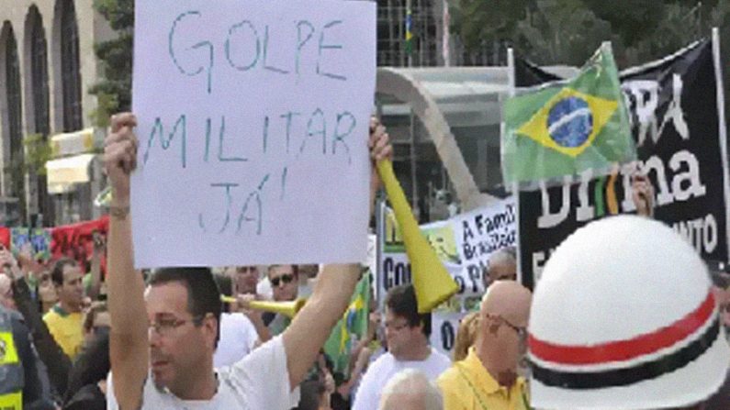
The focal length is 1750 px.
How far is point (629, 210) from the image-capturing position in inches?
244

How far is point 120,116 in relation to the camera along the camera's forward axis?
147 inches

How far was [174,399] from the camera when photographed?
12.7ft

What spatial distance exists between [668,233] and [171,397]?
199cm

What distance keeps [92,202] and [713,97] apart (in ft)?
187

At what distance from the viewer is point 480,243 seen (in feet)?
32.9

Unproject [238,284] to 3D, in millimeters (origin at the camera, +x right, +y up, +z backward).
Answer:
(-766, -483, -10586)

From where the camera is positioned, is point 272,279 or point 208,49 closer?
point 208,49

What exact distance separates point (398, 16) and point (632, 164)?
170 ft

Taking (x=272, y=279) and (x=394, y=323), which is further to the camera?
(x=272, y=279)

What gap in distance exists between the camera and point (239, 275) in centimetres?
1069

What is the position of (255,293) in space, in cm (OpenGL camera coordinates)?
(-68, -55, -1084)

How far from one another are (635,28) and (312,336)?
1122 inches

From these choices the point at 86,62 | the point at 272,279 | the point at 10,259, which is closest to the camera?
the point at 10,259

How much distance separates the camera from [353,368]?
10.7m

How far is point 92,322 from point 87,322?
191 mm

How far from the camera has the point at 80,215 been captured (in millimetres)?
65562

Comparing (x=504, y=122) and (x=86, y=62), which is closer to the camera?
(x=504, y=122)

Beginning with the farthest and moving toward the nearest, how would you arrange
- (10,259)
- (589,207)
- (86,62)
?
(86,62) → (10,259) → (589,207)

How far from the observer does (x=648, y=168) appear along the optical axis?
22.4 ft

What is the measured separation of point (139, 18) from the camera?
3844mm

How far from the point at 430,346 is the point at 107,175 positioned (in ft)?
13.5

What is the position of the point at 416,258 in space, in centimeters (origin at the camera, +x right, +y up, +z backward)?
(12, -12, -408)
